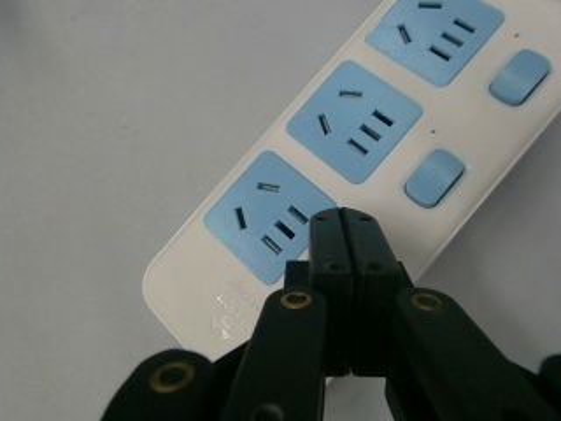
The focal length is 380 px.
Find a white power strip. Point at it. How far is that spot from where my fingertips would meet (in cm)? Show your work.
Where the fingertips would meet: pixel (330, 239), depth ≈ 11.2 cm
White power strip: pixel (369, 148), depth ≈ 12.1 cm
Forward = object depth - fingertip depth = 12.1 - 11.2 = 0.9 cm
Right of the fingertips ≈ 1.3 cm
Down from the fingertips ≈ -2.8 cm
Distance = sqrt(forward^2 + right^2 + down^2) = sqrt(0.9^2 + 1.3^2 + (-2.8)^2) = 3.2 cm
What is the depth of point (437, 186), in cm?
11.3
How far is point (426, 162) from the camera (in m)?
0.115
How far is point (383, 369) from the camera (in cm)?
7.6
